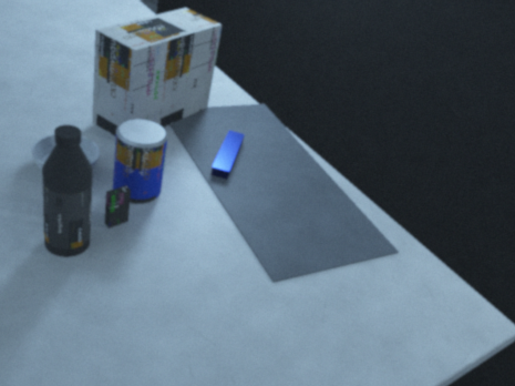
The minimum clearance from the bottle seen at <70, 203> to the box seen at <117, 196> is 3 cm.
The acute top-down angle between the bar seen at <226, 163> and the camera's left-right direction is 80 deg.
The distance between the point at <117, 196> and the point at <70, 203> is 9 cm.
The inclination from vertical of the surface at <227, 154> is 89 deg.
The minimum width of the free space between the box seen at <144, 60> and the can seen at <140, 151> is 9 cm.
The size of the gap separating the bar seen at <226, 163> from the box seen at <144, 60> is 10 cm.
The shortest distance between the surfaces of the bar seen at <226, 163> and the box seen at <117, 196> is 18 cm.
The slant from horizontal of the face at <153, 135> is 0 deg.
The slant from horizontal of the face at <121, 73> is 90 deg.
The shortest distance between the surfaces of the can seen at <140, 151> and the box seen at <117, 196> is 3 cm.
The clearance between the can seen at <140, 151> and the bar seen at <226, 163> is 10 cm.
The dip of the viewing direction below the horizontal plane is 35 deg.
